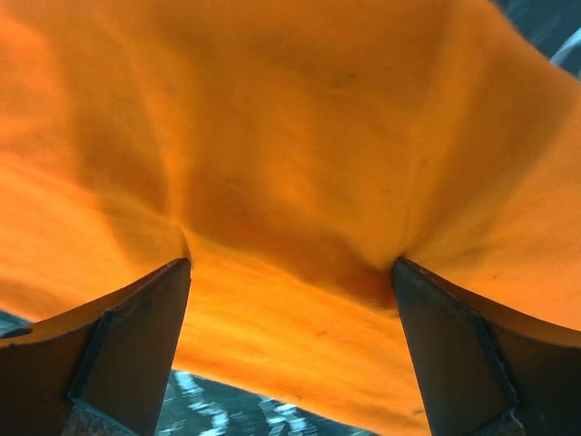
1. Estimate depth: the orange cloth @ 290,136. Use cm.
12cm
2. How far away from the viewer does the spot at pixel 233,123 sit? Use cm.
11cm
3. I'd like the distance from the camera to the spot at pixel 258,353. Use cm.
19cm
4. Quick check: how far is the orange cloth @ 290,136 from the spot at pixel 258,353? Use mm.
125mm
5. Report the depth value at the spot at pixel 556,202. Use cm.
12cm
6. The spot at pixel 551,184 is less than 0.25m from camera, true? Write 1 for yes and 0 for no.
1
